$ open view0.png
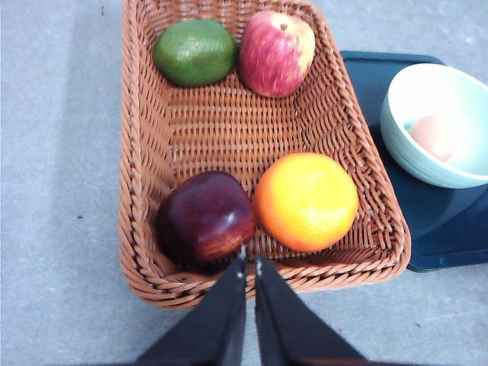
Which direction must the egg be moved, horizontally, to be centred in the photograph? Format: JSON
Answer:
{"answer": "left"}
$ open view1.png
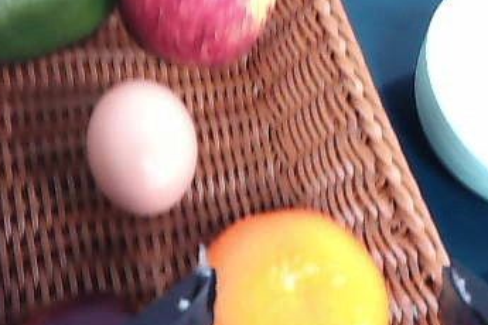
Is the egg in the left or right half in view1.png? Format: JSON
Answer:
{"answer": "left"}
